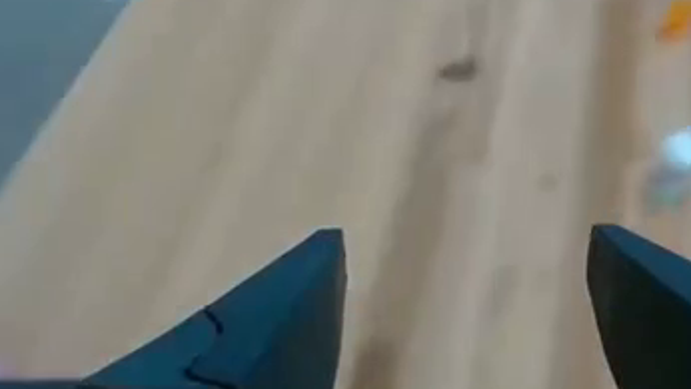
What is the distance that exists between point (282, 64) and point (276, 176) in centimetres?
7.3

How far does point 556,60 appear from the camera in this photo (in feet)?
1.746

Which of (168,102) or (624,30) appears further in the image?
(624,30)

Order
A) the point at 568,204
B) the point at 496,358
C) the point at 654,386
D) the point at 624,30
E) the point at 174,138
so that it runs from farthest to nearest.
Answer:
the point at 624,30 → the point at 568,204 → the point at 496,358 → the point at 174,138 → the point at 654,386

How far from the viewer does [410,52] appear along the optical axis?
363mm

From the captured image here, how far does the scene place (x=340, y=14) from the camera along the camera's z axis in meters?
0.382

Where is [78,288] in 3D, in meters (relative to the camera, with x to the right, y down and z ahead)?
(-0.122, 0.043, 0.315)

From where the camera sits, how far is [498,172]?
1.599ft

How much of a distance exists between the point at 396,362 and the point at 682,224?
0.229 m

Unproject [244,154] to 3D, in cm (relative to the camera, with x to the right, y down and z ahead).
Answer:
(-5.1, -2.1, 34.2)

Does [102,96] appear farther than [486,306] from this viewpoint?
No

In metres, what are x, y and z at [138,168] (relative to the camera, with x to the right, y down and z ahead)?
(-0.105, -0.014, 0.344)

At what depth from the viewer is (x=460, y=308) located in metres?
0.442

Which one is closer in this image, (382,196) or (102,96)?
(382,196)

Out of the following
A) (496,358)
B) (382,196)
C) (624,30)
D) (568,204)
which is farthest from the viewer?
(624,30)

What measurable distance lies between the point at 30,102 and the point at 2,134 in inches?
4.01

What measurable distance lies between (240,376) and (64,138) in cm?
32.8

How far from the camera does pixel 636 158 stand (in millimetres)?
480

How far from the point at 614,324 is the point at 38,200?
31.2 centimetres

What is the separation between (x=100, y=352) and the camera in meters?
0.299

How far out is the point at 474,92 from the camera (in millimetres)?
524

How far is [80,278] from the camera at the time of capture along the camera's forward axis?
317 millimetres

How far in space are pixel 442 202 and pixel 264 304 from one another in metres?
0.411
